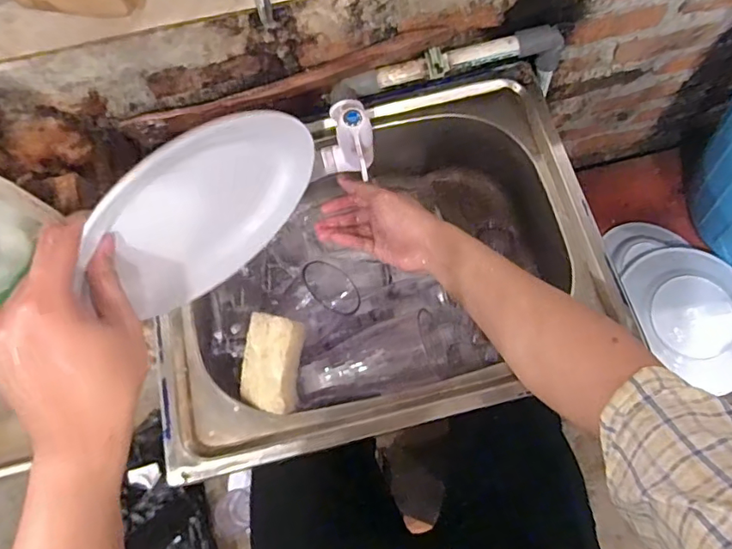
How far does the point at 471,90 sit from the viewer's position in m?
0.63

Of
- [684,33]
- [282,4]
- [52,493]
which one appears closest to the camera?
[52,493]

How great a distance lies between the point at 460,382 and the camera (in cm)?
52.1

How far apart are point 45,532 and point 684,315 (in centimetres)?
83.1

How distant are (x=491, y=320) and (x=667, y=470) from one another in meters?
0.20

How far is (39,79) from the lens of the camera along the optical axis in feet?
1.78

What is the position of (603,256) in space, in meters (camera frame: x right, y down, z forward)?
(0.257, -0.019, 0.538)

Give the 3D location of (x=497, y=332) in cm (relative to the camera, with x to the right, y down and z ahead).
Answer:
(12.9, 5.6, 49.4)

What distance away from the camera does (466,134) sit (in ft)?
2.15

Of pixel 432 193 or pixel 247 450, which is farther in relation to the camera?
pixel 432 193

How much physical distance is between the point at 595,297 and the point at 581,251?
5.4 cm

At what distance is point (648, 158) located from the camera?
874 millimetres

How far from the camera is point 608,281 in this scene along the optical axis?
52.9 centimetres

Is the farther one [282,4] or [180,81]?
[180,81]

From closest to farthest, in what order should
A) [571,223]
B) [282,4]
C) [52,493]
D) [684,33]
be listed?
[52,493], [282,4], [571,223], [684,33]

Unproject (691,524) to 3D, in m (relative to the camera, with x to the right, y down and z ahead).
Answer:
(0.209, 0.161, 0.316)

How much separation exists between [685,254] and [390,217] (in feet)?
1.78

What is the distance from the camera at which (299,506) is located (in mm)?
670

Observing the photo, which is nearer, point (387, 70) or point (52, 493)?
point (52, 493)

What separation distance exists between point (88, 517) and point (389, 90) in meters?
0.52

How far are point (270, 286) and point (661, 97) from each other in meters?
0.65

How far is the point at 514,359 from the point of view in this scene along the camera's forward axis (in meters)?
0.49

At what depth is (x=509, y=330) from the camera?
1.576 ft
